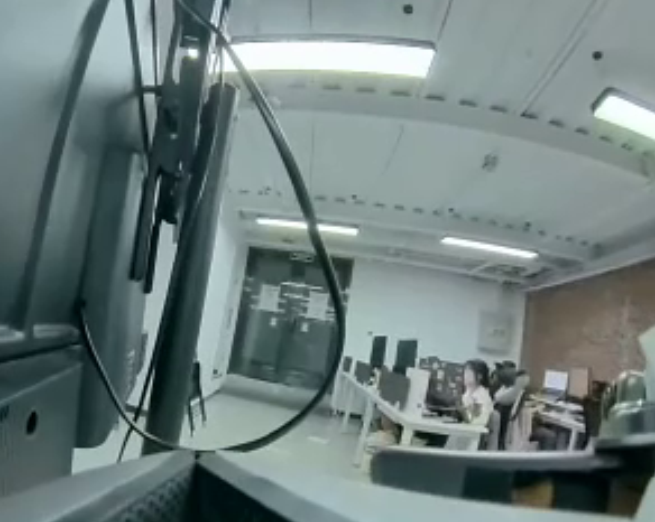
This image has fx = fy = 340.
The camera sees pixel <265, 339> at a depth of 198.7 in.
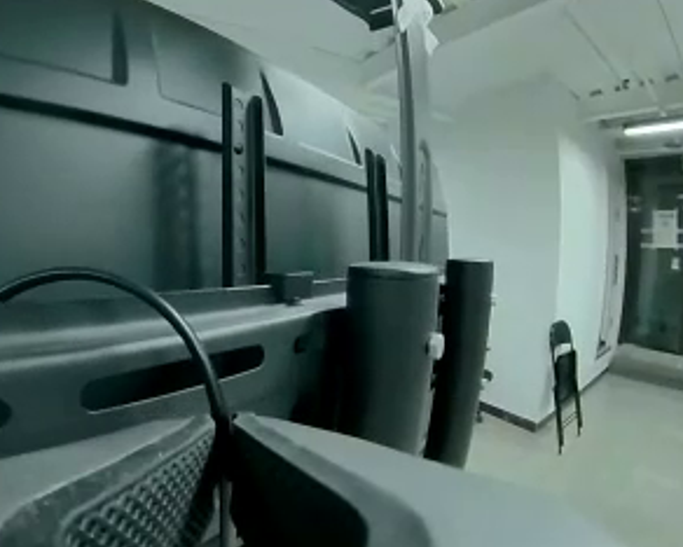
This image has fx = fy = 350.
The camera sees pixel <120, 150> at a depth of 6.9 in.
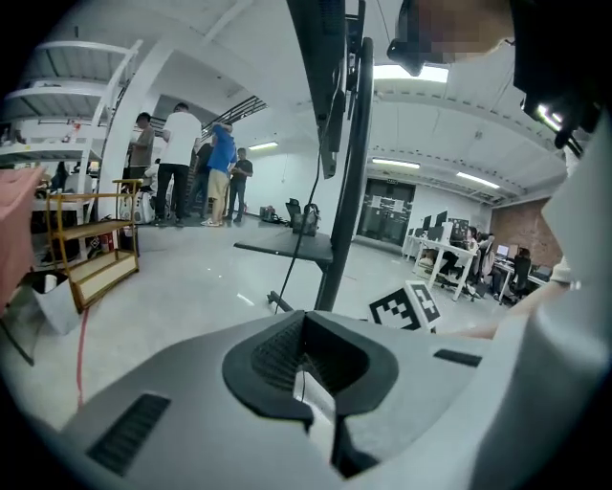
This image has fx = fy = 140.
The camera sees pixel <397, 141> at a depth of 103.7 in.
